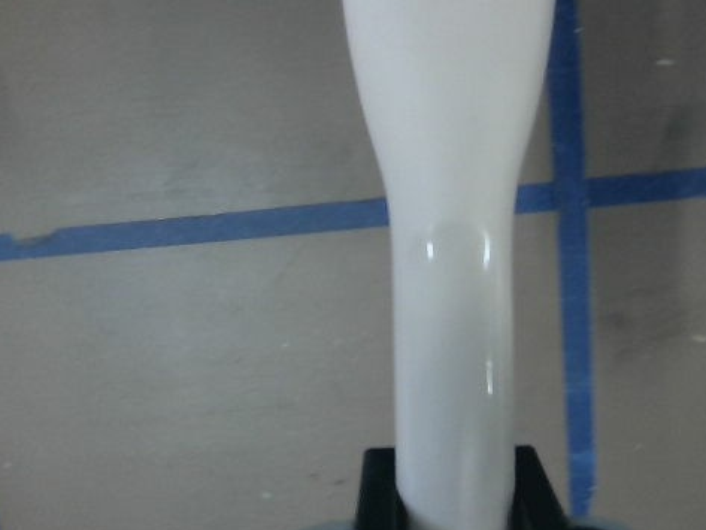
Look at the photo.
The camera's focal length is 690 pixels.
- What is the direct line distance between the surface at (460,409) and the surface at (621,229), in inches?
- About 4.7 in.
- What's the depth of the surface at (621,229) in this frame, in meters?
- Looks like 0.220 m.
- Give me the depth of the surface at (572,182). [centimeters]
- I'd say 21.5 cm.
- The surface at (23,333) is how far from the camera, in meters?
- 0.264 m.
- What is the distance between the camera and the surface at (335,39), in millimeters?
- It's roughly 207 mm from the lens.
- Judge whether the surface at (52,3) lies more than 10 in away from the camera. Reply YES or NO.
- NO.
